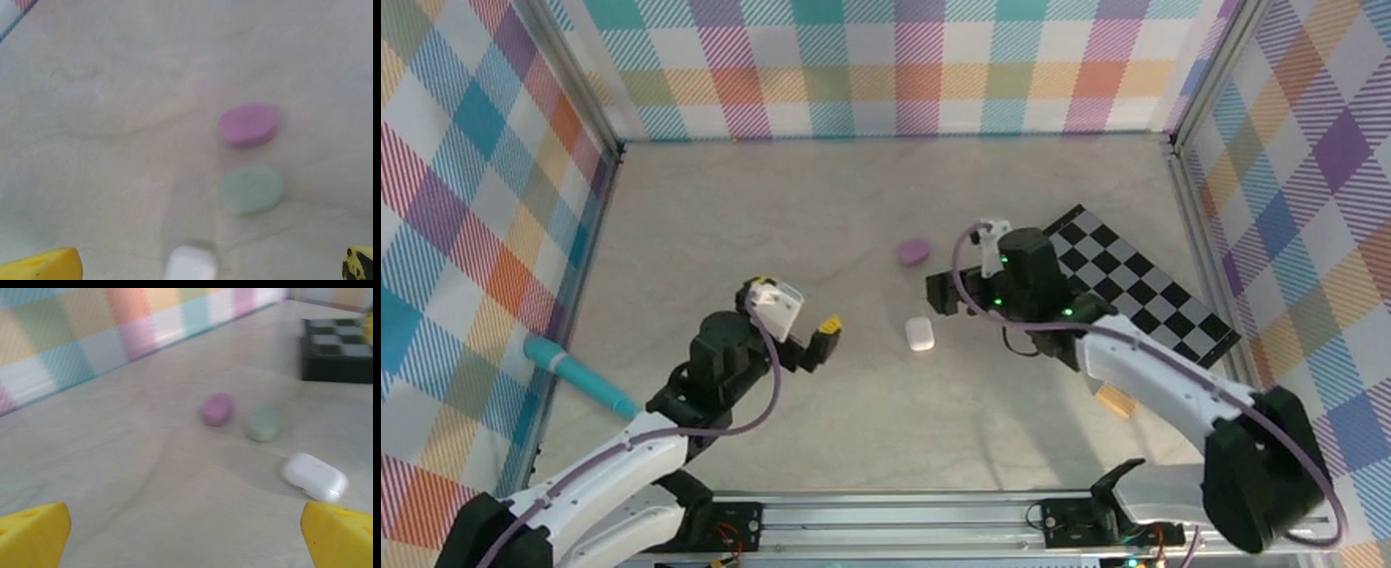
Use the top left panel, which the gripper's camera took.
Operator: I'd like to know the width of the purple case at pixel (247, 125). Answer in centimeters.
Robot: 6.0 cm
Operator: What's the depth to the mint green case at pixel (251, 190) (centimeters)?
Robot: 23.4 cm
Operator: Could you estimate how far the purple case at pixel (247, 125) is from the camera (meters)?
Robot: 0.265 m
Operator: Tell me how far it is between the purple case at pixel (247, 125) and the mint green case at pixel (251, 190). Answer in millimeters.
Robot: 69 mm
